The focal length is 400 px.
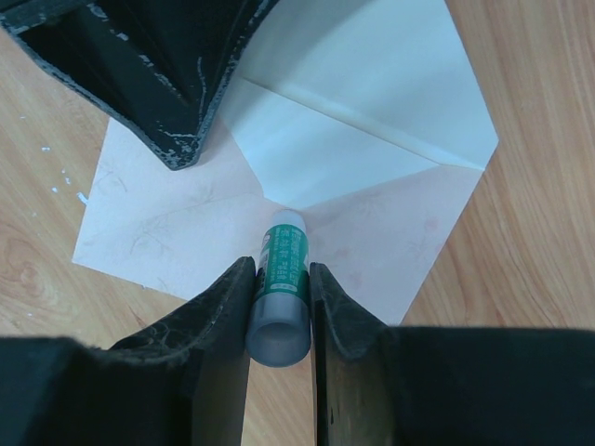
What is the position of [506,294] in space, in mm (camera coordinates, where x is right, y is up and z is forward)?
(108, -37, 205)

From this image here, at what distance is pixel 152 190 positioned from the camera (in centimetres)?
17.8

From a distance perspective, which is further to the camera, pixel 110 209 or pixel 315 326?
pixel 110 209

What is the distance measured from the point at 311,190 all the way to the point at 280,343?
0.08 metres

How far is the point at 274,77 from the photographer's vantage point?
166 mm

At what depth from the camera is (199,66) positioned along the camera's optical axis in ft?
0.42

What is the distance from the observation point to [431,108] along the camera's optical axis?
17.3 cm

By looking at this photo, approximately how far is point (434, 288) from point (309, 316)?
10.1cm

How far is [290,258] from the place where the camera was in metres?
0.14

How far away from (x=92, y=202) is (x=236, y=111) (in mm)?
77

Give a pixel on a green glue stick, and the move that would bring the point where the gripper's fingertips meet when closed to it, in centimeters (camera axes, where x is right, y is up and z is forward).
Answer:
(286,246), offset (0.2, 0.8, -0.1)

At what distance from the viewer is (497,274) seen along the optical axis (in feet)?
0.66

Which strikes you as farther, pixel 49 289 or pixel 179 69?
pixel 49 289

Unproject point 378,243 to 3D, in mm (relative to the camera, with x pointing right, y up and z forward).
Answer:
(39, -10, 192)

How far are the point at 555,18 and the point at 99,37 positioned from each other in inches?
6.86

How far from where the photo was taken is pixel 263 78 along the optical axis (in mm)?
166

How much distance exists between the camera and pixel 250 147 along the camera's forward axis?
174mm

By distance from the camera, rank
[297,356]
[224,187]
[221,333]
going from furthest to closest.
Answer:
1. [224,187]
2. [297,356]
3. [221,333]
